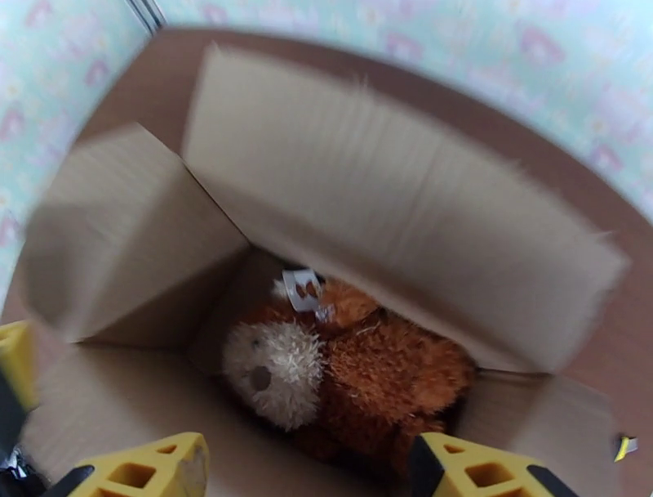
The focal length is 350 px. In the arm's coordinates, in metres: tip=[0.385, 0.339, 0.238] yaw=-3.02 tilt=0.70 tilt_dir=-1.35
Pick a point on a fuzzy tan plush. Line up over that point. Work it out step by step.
Fuzzy tan plush: pixel (359, 380)
Where the gripper would land: (336, 391)
Error right in the picture ≈ 0.015 m
Error up in the picture ≈ 0.007 m
Picture right, in the arm's axes = (cos(yaw), sin(yaw)) = (cos(-3.02), sin(-3.02)) = (-0.993, -0.121)
Picture up, in the arm's axes = (-sin(yaw), cos(yaw)) = (0.121, -0.993)
Move = error right · picture right + error up · picture up = 0.015 · (-0.993, -0.121) + 0.007 · (0.121, -0.993) = (-0.014, -0.009) m
Target = tip + move = (0.385, 0.339) + (-0.014, -0.009) = (0.371, 0.330) m
Distance to move = √((-0.014)² + (-0.009)²) = 0.017 m
Lined up already (within 0.02 m)? 0.017 < 0.02, so yes
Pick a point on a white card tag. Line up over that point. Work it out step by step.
White card tag: pixel (302, 285)
Where the gripper would land: (336, 391)
Error right in the picture ≈ -0.025 m
Error up in the picture ≈ 0.075 m
Picture right, in the arm's axes = (cos(yaw), sin(yaw)) = (cos(-3.02), sin(-3.02)) = (-0.993, -0.121)
Picture up, in the arm's axes = (-sin(yaw), cos(yaw)) = (0.121, -0.993)
Move = error right · picture right + error up · picture up = -0.025 · (-0.993, -0.121) + 0.075 · (0.121, -0.993) = (0.034, -0.071) m
Target = tip + move = (0.385, 0.339) + (0.034, -0.071) = (0.419, 0.268) m
Distance to move = √(0.034² + (-0.071)²) = 0.079 m
Lined up already (within 0.02 m)? 0.079 ≥ 0.02, so no
